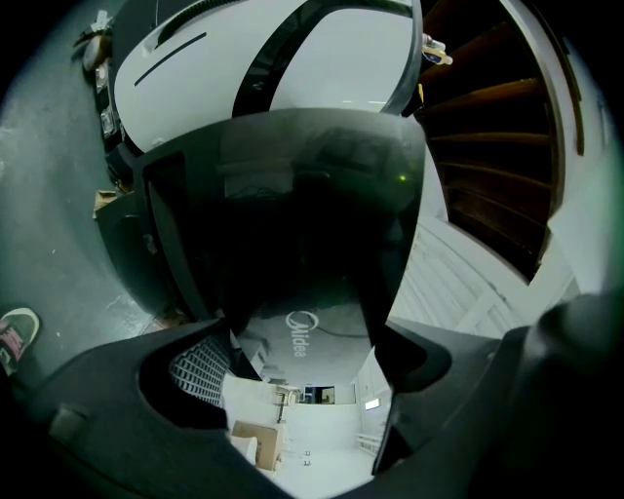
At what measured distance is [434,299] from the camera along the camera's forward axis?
1.86 meters

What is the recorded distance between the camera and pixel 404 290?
2797mm

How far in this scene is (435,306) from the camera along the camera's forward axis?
71.57 inches

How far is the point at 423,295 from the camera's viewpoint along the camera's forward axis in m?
2.14

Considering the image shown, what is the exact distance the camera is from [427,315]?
6.430 feet

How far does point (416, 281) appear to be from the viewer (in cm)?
238.4

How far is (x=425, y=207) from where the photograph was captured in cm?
153.5

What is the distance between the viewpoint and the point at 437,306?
1.77 metres

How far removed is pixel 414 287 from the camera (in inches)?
95.30
